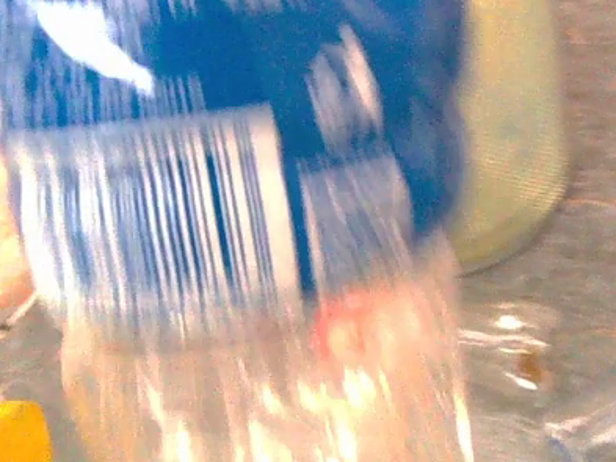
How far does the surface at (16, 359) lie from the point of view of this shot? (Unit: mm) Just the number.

670

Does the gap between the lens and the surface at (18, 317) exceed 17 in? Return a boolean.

true

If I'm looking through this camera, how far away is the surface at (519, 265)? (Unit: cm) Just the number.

45.5

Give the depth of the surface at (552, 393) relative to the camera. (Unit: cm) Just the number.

39.6

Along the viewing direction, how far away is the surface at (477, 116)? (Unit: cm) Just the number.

33.3

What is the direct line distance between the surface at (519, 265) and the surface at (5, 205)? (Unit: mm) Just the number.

585

